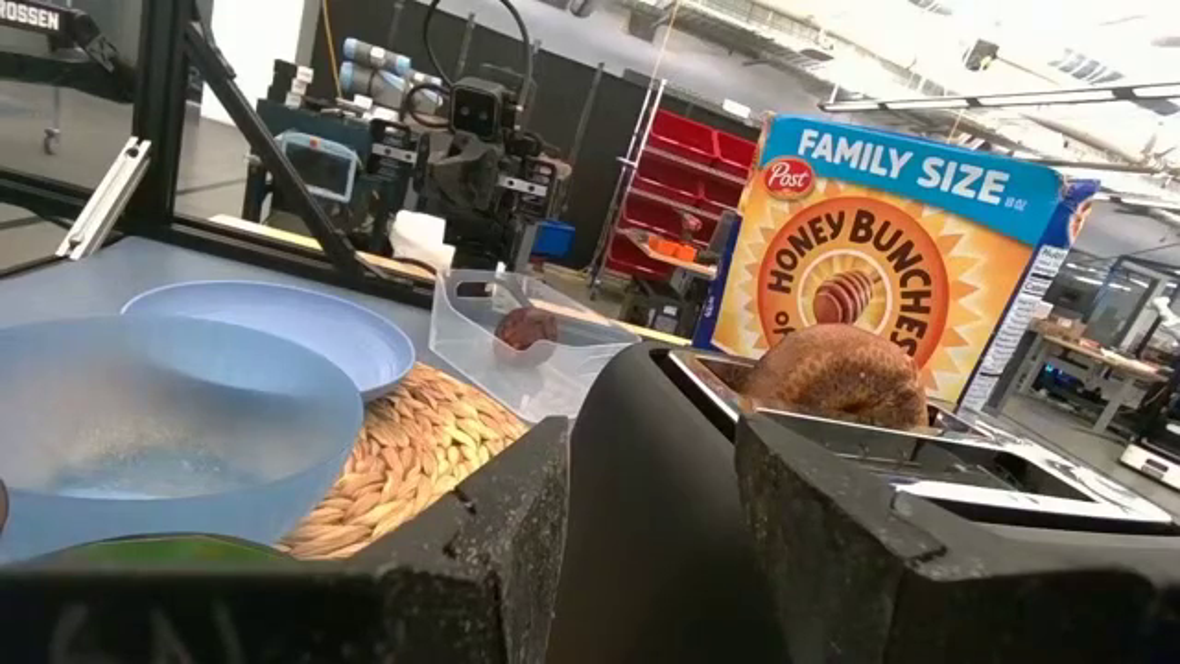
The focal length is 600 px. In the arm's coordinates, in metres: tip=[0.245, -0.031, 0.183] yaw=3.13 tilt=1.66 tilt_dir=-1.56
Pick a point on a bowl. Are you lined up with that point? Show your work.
Bowl: pixel (181, 417)
Going straight down, the gripper lands: below the image
Offset right in the image ≈ -0.206 m
Offset up in the image ≈ 0.208 m
Image right, in the arm's axes = (cos(yaw), sin(yaw)) = (cos(3.13), sin(3.13)) = (-1.000, 0.012)
Image up, in the arm's axes = (-sin(yaw), cos(yaw)) = (-0.012, -1.000)
Move = offset right × image right + offset up × image up = -0.206 × (-1.000, 0.012) + 0.208 × (-0.012, -1.000) = (0.204, -0.210) m
Target = tip + move = (0.245, -0.031) + (0.204, -0.210) = (0.449, -0.241) m
Length of the move = √(0.204² + (-0.210)²) = 0.293 m
Lined up (within 0.02 m)? 0.293 ≥ 0.02, so no
